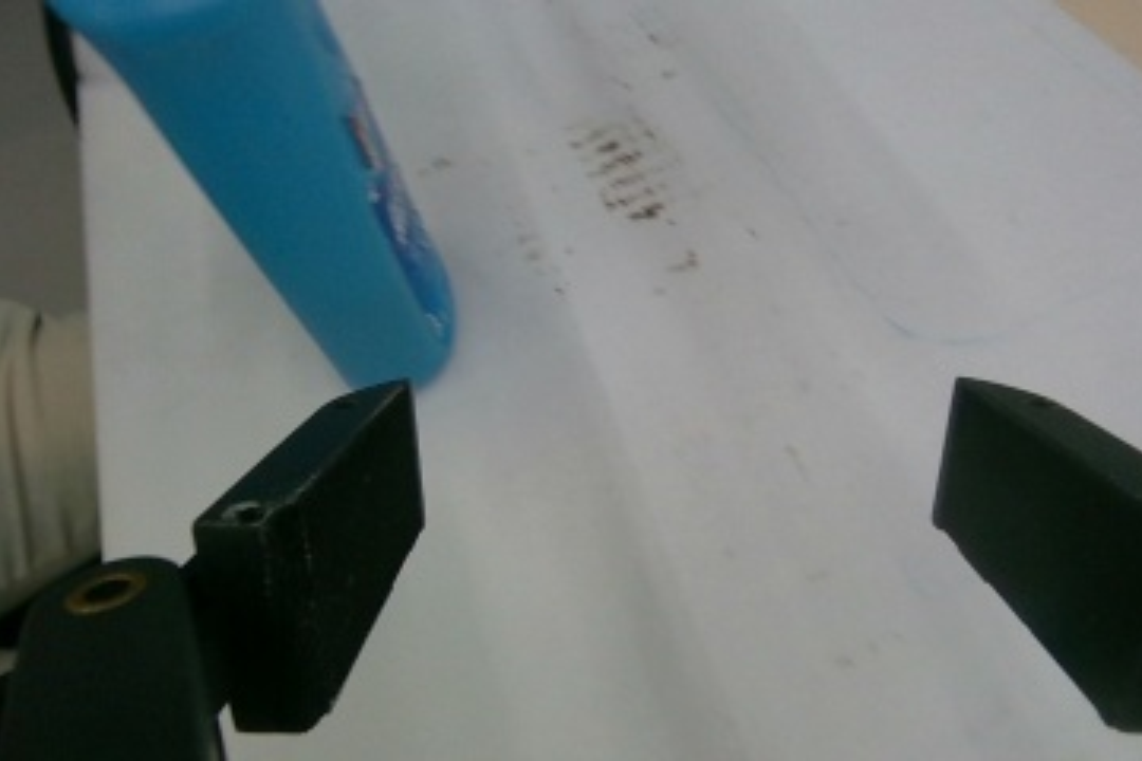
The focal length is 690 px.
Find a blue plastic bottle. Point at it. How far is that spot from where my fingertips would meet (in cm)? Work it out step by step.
Where the fingertips would meet: pixel (669, 420), depth ≈ 11.2 cm
Blue plastic bottle: pixel (236, 71), depth ≈ 14.7 cm
Ahead = object depth - fingertip depth = 14.7 - 11.2 = 3.5 cm
Right of the fingertips ≈ -9.0 cm
Down from the fingertips ≈ -7.3 cm
Distance = sqrt(ahead^2 + right^2 + down^2) = sqrt(3.5^2 + (-9.0)^2 + (-7.3)^2) = 12.1 cm
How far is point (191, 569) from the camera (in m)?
0.066
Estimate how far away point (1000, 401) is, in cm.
8.8
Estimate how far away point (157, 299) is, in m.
0.294
